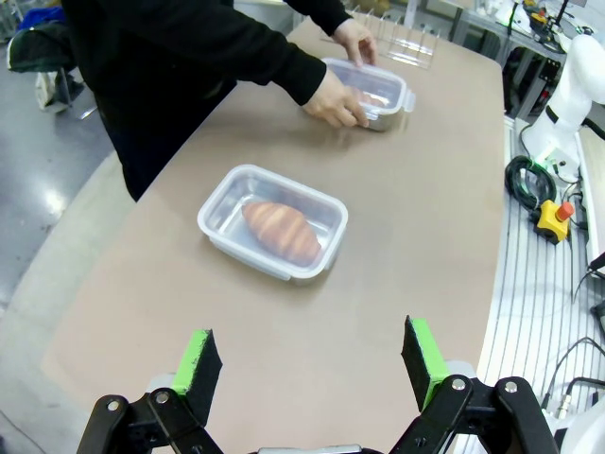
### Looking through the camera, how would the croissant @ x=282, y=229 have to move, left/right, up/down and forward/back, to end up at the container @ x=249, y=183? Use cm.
5.7 centimeters to the left, then 7.2 centimeters up, then 6.5 centimeters forward

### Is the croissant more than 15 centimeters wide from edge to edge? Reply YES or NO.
NO

